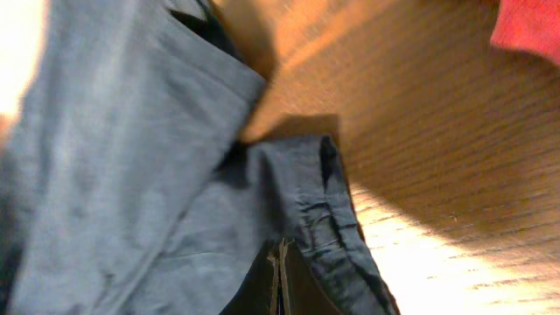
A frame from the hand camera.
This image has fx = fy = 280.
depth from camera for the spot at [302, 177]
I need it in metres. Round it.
About 0.14 metres
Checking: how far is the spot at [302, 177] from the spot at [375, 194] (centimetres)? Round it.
About 3 centimetres
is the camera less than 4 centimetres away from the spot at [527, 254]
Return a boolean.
False
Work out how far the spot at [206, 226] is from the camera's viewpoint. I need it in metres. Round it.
About 0.17 metres
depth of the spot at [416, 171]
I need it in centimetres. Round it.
About 11 centimetres
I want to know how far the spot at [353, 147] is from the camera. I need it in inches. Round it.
About 5 inches
